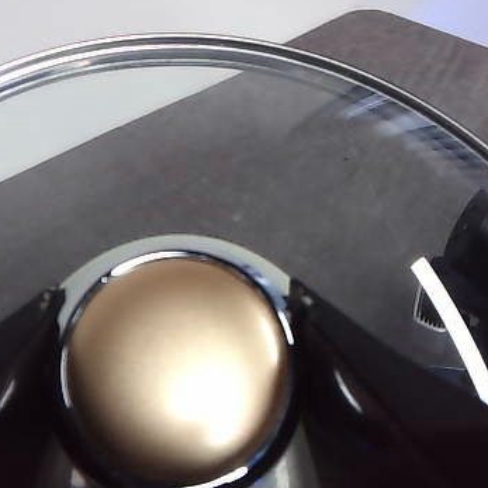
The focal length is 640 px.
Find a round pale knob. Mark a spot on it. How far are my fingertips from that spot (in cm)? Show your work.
Where the fingertips would meet: pixel (174, 302), depth ≈ 13.3 cm
Round pale knob: pixel (175, 366), depth ≈ 10.4 cm
Forward = object depth − fingertip depth = 10.4 − 13.3 = -2.9 cm
Right of the fingertips ≈ 0.0 cm
Down from the fingertips ≈ 0.4 cm
Total distance = √(forward² + right² + down²) = √((-2.9)² + 0.0² + 0.4²) = 2.9 cm
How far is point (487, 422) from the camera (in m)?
0.07
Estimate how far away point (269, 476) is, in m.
0.11
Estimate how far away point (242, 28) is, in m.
1.02
